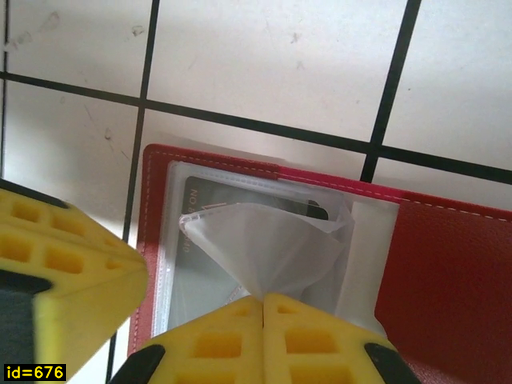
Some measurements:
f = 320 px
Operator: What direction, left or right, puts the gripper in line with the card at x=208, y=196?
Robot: Left.
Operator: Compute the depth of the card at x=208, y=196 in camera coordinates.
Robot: 126 mm.
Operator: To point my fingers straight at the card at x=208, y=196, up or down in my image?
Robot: Up.
